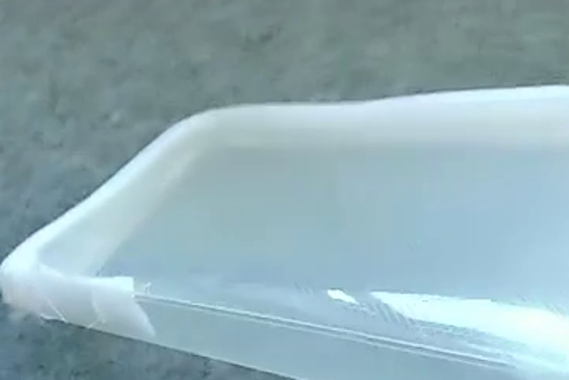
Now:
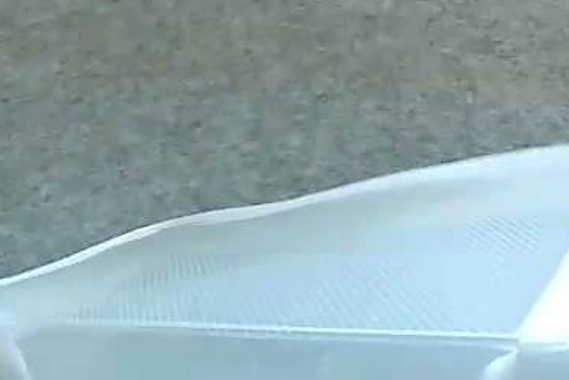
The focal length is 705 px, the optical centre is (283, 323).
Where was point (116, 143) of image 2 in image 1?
[185, 57]
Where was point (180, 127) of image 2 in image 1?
[251, 36]
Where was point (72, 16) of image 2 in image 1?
out of view
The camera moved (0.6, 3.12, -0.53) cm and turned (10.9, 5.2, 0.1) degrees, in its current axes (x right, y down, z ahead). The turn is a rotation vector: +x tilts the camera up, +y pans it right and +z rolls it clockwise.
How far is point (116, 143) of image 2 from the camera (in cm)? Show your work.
Match in image 1: (185, 57)
Lens distortion: small
Without the rotation = (185, 57) rotated by (-10.9, -5.2, -0.1) degrees = (125, 199)
Parallax in y = 199 - 143 = 56 px
Pixels from centre = 199 - 323 = -124 px
Depth = (focal length * move down - pixels from centre * move ahead) / parallax = (705 * 3.12 - (-124) * (-0.53)) / 56 = (2199.6 - 65.72) / 56 = 2133.88 / 56 = 38.1 cm
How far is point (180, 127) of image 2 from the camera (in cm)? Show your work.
Match in image 1: (251, 36)
Lens distortion: small
Without the rotation = (251, 36) rotated by (-10.9, -5.2, -0.1) degrees = (190, 181)
Parallax in y = 181 - 127 = 54 px
Pixels from centre = 181 - 323 = -142 px
Depth = (focal length * move down - pixels from centre * move ahead) / parallax = (705 * 3.12 - (-142) * (-0.53)) / 54 = (2199.6 - 75.26) / 54 = 2124.34 / 54 = 39.3 cm
